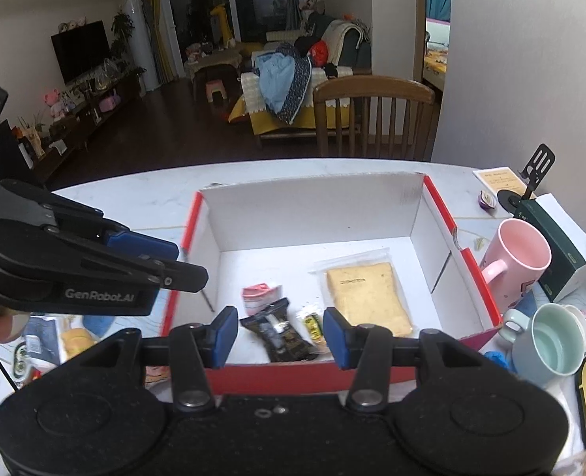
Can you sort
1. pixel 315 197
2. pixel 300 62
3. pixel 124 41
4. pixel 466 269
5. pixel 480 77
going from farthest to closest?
pixel 124 41, pixel 300 62, pixel 480 77, pixel 315 197, pixel 466 269

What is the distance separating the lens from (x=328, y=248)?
0.401 m

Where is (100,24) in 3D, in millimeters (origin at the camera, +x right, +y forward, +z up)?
(-2628, 2596, 3017)

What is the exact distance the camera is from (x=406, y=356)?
85 millimetres

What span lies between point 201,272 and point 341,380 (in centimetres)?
14.7

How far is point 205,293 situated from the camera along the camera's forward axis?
1.031 ft

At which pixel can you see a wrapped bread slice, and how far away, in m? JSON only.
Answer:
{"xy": [366, 297], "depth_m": 0.310}

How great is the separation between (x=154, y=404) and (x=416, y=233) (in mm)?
388

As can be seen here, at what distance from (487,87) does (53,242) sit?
0.909 m

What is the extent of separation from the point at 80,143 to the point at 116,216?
294.5 cm

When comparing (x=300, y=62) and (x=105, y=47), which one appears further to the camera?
(x=105, y=47)

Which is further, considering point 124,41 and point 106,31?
point 124,41

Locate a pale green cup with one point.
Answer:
(552,337)

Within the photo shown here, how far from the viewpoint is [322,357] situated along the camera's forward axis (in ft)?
0.931

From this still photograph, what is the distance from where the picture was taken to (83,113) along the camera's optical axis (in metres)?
2.529

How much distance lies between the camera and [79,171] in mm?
2262

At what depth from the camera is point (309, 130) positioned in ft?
6.285

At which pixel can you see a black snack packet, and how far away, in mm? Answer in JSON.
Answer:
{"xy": [277, 332], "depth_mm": 282}

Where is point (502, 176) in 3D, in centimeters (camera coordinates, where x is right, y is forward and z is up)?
(45.1, 50.4, 13.3)

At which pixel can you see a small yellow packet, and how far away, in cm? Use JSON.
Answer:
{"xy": [312, 325], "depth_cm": 30.2}

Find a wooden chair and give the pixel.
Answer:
[371, 113]

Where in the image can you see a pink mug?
(515, 257)

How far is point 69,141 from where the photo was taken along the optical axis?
2.266 m
